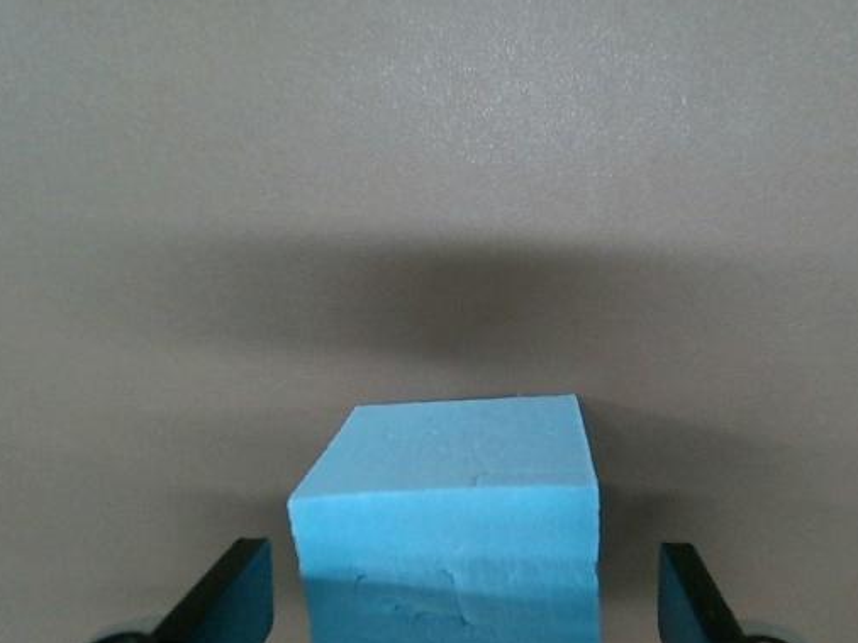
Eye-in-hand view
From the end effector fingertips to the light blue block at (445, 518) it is 4.1 centimeters.
